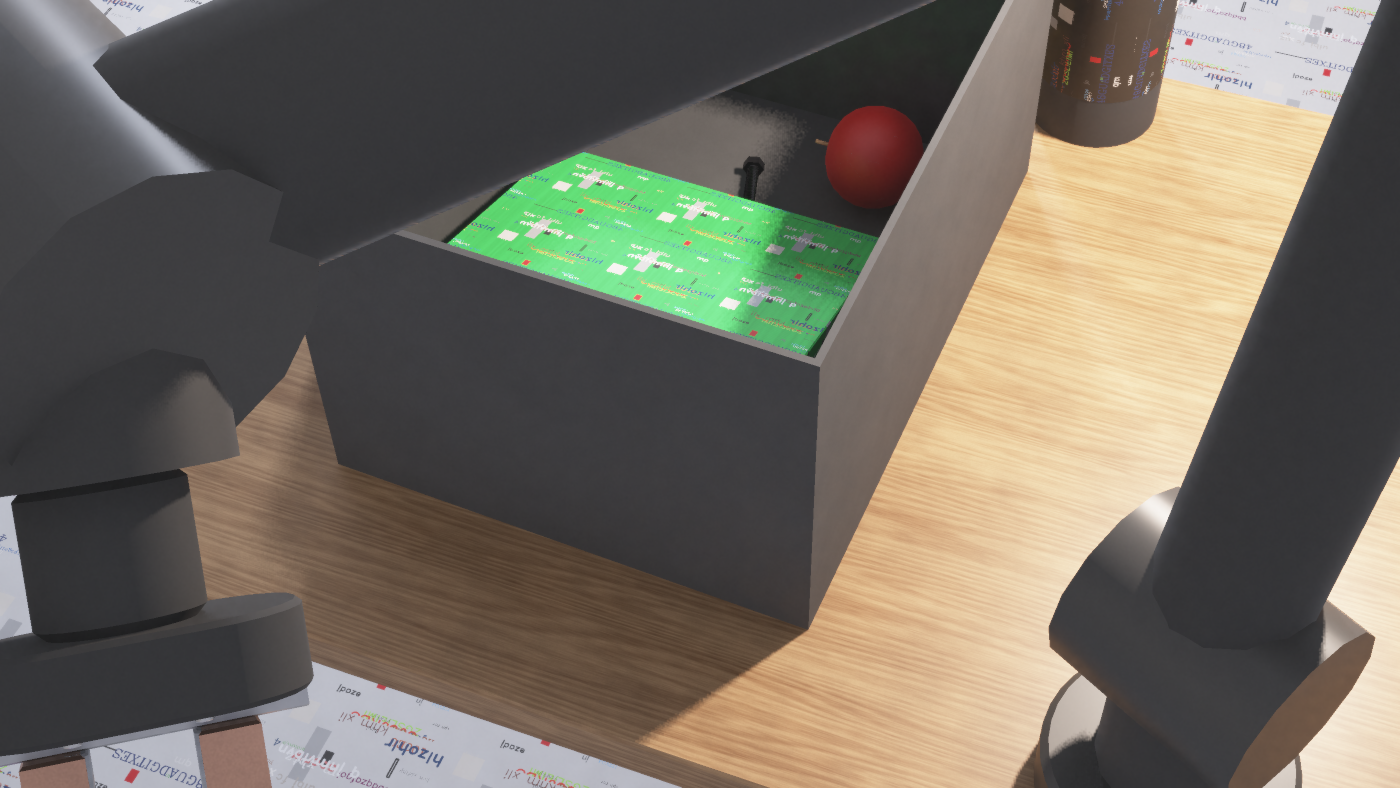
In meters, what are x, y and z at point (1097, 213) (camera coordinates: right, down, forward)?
(0.262, -0.119, 1.281)

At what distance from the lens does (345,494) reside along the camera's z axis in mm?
1140

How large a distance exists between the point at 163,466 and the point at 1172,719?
0.518 metres

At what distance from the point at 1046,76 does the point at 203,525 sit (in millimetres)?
621

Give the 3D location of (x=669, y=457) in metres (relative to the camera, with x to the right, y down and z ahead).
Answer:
(-0.016, 0.033, 1.009)

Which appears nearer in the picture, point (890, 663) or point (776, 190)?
point (890, 663)

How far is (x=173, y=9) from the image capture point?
2512 millimetres

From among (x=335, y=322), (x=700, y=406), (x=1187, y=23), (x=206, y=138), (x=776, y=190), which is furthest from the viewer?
(x=1187, y=23)

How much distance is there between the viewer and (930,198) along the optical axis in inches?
40.50

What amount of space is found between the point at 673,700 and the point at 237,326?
566 mm

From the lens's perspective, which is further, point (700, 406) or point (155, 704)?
point (700, 406)

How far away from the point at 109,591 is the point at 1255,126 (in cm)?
100.9

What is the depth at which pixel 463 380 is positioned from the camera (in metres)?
1.036

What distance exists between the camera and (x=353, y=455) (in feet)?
3.743

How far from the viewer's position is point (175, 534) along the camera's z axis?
20.64 inches

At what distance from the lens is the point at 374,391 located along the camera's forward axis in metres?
1.081

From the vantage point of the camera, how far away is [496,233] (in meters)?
1.144
